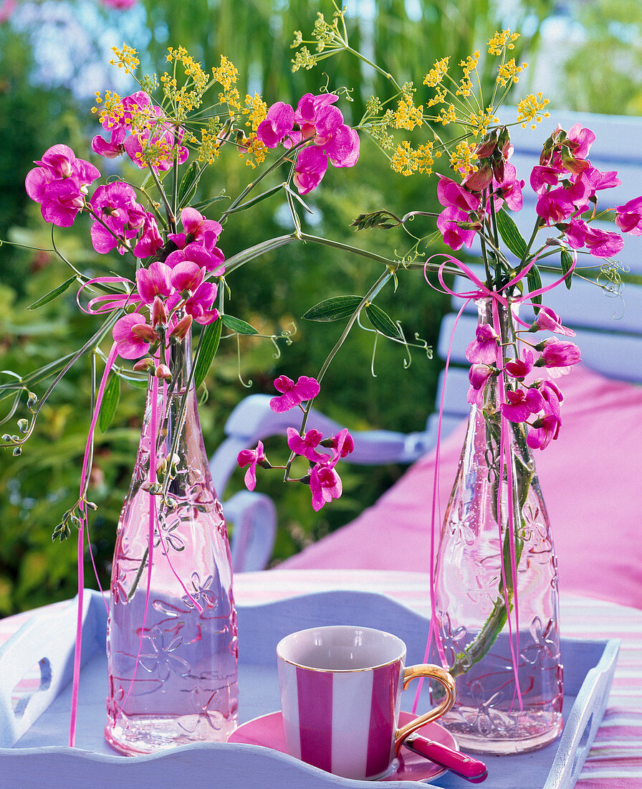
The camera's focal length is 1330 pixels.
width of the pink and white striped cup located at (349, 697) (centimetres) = 8
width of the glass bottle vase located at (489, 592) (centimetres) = 7
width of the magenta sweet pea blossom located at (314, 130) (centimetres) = 5
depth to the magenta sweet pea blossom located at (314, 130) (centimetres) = 70
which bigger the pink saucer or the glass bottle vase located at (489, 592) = glass bottle vase
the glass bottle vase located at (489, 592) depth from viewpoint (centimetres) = 76
